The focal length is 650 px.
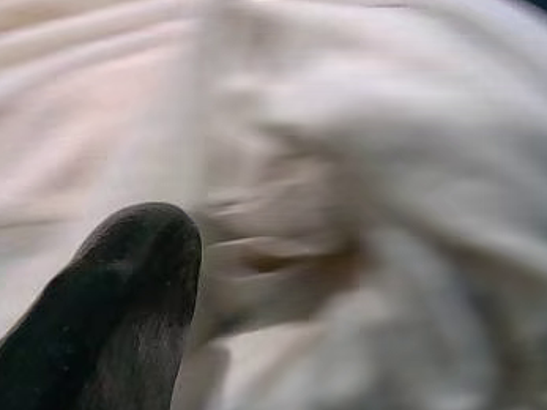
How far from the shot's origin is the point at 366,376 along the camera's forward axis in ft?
0.34

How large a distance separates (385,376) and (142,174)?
0.184ft

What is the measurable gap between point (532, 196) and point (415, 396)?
1.47 inches

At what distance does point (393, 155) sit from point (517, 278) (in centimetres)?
2.7

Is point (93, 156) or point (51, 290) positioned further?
point (93, 156)

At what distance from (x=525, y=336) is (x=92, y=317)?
6.4 cm

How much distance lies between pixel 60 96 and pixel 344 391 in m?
0.09

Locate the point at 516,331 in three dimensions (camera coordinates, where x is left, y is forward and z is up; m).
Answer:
(-0.038, 0.096, -0.020)

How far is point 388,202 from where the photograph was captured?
9.5 cm

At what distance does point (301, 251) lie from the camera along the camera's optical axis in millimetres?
106

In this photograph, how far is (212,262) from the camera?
11.2 cm

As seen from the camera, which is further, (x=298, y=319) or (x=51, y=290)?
(x=298, y=319)

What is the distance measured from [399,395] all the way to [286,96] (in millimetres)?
52

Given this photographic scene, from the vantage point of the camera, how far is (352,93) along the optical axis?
96 millimetres

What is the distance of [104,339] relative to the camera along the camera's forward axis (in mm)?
72

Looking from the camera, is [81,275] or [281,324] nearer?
[81,275]

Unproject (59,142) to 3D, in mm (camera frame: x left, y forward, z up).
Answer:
(45, 142, 13)

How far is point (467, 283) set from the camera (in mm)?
93

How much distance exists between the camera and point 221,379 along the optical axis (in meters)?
0.12

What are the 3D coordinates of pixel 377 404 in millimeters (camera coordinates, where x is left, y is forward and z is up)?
(-17, 103, -33)

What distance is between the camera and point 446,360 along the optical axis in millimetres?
98
